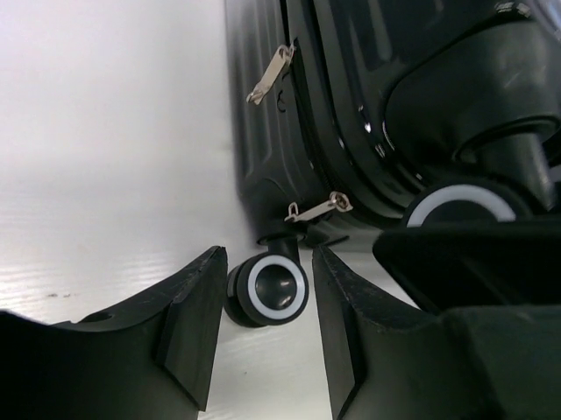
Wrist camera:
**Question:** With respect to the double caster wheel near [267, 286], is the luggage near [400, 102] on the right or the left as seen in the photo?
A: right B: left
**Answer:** A

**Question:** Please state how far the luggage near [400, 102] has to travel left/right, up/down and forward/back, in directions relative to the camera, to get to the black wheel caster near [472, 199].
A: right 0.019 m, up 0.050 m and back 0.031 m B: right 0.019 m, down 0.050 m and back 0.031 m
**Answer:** B

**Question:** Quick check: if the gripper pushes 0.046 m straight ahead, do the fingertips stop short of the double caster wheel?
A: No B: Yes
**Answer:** A

